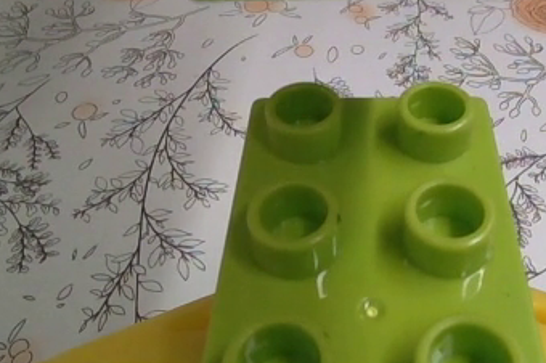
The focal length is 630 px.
The distance from the fingertips to the light green lego plate at pixel (376, 349) is 39 mm.
